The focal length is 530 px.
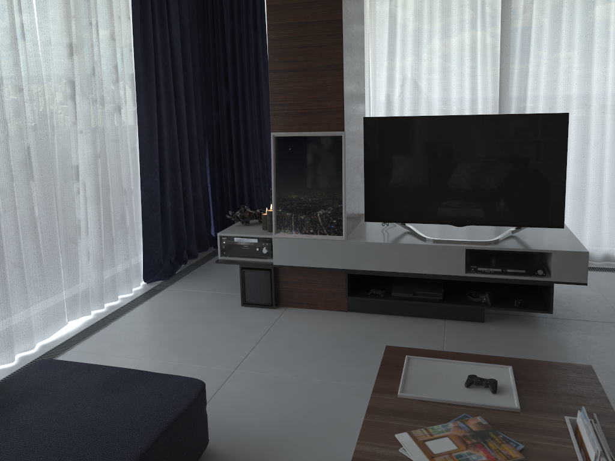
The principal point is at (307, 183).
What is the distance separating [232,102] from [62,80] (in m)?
1.90

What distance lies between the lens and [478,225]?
147 inches

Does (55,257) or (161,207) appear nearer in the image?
(55,257)

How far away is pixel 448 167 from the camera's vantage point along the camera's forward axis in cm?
337

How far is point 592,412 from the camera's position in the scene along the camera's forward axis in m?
1.76

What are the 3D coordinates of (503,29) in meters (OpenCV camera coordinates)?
(1.62, -1.27, 4.39)

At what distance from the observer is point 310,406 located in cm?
245

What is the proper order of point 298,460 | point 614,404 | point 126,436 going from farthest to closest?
1. point 614,404
2. point 298,460
3. point 126,436

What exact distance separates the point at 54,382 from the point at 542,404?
1.83 m

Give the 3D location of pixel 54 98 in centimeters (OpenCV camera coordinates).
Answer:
(-158, -53, 330)

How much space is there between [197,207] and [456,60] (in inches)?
106

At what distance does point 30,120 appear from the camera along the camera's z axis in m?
3.06

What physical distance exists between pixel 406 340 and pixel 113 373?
1659mm

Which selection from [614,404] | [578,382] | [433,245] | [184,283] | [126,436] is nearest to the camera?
[126,436]

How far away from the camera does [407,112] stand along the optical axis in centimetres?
477

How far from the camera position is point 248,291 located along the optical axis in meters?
3.67

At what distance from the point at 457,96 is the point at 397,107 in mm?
526

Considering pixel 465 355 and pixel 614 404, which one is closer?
pixel 465 355

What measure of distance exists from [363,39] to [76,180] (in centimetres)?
226

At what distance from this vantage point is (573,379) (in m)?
1.97

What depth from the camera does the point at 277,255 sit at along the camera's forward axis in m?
3.57

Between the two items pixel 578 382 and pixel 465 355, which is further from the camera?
pixel 465 355

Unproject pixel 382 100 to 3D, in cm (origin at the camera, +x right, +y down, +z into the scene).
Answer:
(68, -75, 481)
